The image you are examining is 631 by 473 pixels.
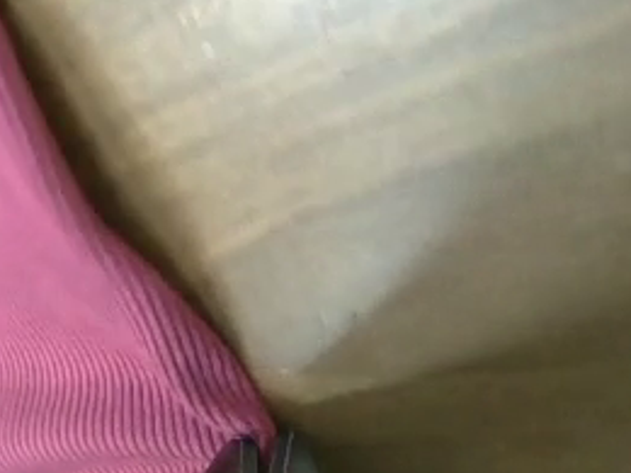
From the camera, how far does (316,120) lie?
12.3 cm

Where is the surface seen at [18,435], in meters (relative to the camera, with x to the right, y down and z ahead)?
(-0.052, 0.035, 0.164)

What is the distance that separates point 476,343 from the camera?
12.4 centimetres

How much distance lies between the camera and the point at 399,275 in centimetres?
12.6

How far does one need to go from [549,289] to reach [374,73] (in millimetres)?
33

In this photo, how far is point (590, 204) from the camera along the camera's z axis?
11.0 cm

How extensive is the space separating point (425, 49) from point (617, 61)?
2.1cm

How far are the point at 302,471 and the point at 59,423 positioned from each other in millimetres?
54

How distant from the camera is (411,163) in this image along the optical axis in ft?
0.389

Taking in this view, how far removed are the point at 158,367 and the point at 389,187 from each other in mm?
47

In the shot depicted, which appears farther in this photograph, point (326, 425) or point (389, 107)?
point (326, 425)

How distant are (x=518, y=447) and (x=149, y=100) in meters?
0.069

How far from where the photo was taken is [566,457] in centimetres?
12.4

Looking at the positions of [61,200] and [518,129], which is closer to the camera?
[518,129]

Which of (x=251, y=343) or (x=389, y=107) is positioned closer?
(x=389, y=107)

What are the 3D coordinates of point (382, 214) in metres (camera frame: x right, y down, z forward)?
(0.008, -0.003, 0.123)

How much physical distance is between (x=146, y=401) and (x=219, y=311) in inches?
0.77

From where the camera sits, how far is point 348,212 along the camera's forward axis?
0.126 metres

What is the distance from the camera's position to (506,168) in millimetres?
113

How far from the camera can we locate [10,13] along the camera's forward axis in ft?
0.458

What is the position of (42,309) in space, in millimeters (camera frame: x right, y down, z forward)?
(-44, 12, 152)
